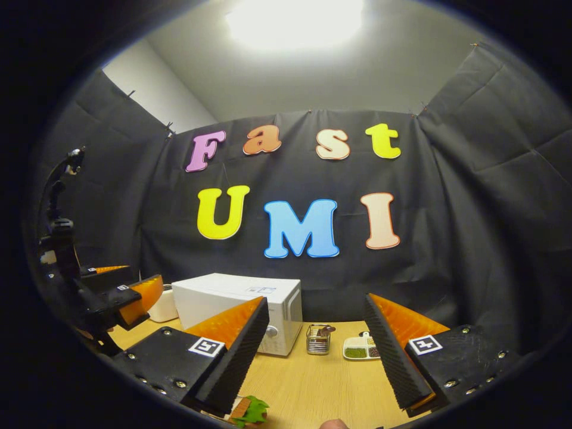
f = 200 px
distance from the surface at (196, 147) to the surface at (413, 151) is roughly one hundred thirty-eight centimetres
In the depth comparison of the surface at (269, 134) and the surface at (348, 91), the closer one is the surface at (269, 134).
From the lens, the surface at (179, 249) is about ninety-eight centimetres away.
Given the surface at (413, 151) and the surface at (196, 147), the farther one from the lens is the surface at (196, 147).
